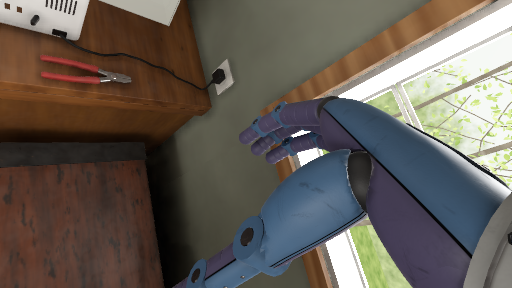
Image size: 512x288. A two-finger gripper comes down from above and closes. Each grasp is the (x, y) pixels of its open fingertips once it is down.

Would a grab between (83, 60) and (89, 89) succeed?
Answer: Yes

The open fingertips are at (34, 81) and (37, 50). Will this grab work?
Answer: No

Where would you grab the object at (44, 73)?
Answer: [[89, 62], [91, 88]]

